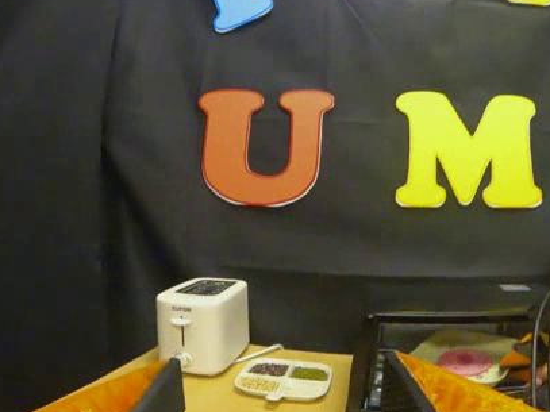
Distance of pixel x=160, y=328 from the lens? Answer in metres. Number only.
0.666
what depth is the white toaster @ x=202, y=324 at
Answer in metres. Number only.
0.646
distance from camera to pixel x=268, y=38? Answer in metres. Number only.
0.949
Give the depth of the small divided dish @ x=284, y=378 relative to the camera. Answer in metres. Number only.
0.628
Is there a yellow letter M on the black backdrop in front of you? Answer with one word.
Yes
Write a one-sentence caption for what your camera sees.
A white toaster and a divided dish of grains and beans sit on a table before a black backdrop with colorful letters.
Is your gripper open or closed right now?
It looks open
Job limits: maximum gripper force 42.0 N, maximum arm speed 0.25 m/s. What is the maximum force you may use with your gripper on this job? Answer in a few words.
42.0 N
